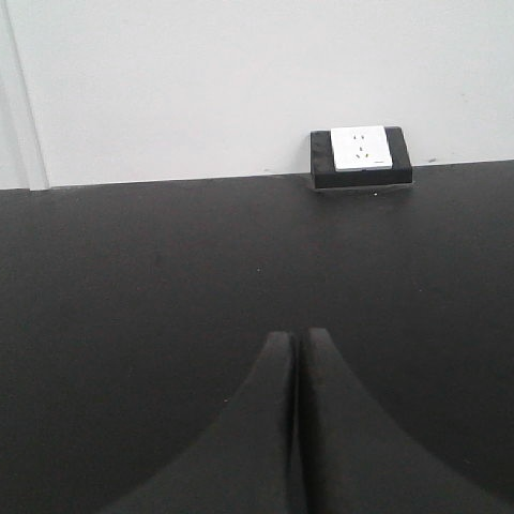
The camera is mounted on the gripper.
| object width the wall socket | 8.3 cm |
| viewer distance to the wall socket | 80.7 cm |
